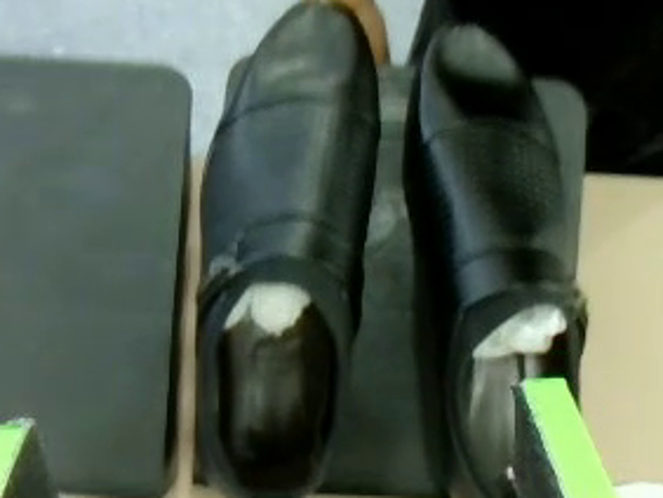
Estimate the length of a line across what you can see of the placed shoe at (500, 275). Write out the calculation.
Physical span ~ 7.5 cm
Endpoints: (427, 278), (575, 273)
Apparent span = sqrt((575 - 427)**2 + (278 - 273)**2) = 148 px
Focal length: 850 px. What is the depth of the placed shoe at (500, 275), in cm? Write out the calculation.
Depth = focal length * physical span / apparent span = 850 * 7.5 / 148 = 43.1 cm
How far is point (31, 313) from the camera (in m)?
0.466
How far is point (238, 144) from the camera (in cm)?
44.2
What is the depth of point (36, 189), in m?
0.472
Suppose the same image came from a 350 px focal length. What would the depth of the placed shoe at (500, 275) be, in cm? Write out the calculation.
Depth = focal length * physical span / apparent span = 350 * 7.5 / 148 = 17.7 cm
